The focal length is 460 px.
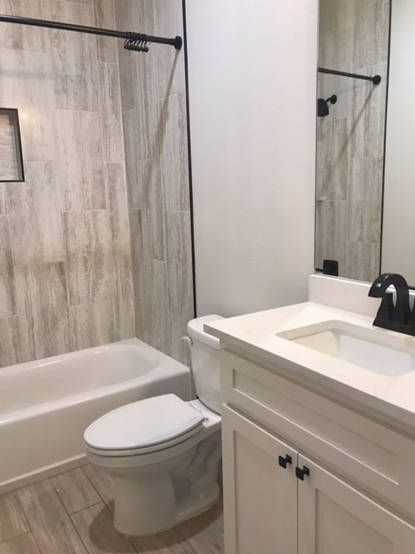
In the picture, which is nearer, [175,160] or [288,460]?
[288,460]

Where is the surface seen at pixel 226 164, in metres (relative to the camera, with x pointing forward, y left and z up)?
(2.00, -0.09, 0.50)

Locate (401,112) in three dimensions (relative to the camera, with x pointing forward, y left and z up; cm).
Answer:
(133, -57, 48)

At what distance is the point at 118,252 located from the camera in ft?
9.78

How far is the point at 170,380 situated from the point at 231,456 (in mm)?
1128

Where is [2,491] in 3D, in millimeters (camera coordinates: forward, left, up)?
(2109, 951, -991)

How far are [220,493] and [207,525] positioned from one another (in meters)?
0.17

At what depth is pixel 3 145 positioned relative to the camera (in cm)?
259

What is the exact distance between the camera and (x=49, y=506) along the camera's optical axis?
2.02m

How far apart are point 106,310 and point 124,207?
0.68 metres

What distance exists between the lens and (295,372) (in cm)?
106

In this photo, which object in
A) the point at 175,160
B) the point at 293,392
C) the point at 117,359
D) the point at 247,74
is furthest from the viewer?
the point at 117,359

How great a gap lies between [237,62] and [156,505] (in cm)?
183

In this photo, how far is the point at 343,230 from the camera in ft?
5.06

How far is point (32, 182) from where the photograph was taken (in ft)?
8.67

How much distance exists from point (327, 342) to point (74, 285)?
1.89 metres

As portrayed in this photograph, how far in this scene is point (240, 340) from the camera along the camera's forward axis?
1.22m

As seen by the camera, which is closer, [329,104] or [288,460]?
[288,460]

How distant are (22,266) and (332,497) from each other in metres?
2.22

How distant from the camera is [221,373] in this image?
4.54 ft

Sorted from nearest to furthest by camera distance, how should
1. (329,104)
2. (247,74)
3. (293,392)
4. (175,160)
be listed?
(293,392) < (329,104) < (247,74) < (175,160)

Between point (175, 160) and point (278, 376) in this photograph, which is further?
point (175, 160)

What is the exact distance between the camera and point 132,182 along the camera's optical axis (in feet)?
9.37
